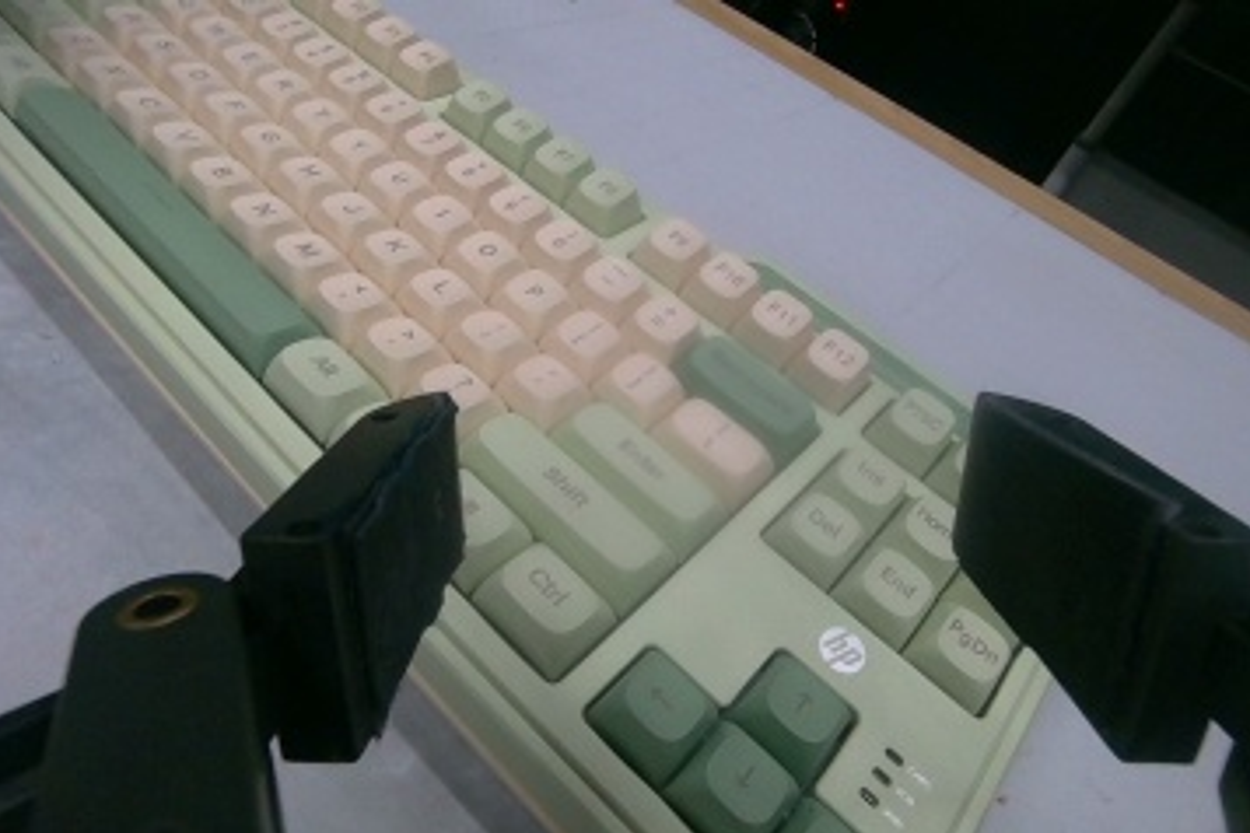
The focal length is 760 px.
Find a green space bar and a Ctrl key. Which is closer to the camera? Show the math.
Green space bar: pixel (183, 246), depth ~ 17.9 cm
Ctrl key: pixel (533, 600), depth ~ 14.2 cm
Depths: 14.2 < 17.9
Answer: Ctrl key
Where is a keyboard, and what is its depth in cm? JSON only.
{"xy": [719, 659], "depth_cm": 14.9}
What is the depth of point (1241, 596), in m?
0.068
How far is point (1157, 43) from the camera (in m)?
1.296
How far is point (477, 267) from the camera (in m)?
0.199
